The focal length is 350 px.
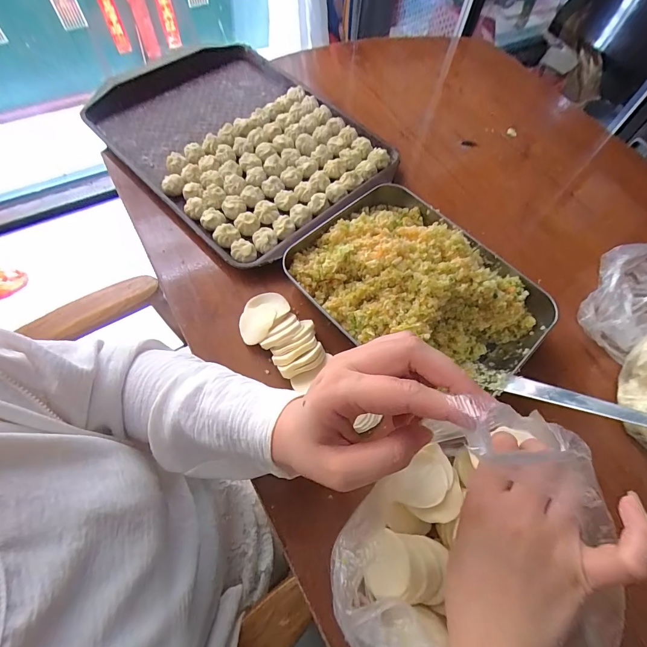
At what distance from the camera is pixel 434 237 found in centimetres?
37.0

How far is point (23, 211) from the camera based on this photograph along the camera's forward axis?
153.3 centimetres

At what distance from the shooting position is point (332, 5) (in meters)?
1.398

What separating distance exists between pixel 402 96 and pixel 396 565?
917mm

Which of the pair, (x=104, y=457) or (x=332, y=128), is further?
(x=332, y=128)

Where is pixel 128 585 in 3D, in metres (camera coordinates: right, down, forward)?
(-0.135, 0.181, 0.243)

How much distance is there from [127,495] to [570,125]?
2.866 feet

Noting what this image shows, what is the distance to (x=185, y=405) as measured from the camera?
0.965 feet

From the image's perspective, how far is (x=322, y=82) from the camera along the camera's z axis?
706mm

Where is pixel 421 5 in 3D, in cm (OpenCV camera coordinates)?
(34.6, -112.2, 124.1)

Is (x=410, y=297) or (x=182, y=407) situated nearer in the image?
(x=182, y=407)

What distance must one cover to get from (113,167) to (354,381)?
53.2 cm

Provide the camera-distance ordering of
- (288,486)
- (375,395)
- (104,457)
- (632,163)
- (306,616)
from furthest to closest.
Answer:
(632,163) → (306,616) → (288,486) → (104,457) → (375,395)

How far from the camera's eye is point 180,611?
10.69 inches

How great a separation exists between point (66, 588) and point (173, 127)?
560 mm

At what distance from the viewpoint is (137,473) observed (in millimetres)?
302

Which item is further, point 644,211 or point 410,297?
point 644,211

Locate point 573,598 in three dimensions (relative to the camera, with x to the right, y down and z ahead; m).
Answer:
(0.139, 0.153, 0.196)

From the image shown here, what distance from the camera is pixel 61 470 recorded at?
0.821 feet

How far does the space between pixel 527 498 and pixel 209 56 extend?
74.9 centimetres

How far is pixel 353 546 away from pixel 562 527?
12.4cm

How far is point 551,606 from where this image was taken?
0.195 m

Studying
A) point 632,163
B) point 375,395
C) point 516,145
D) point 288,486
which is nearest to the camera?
point 375,395
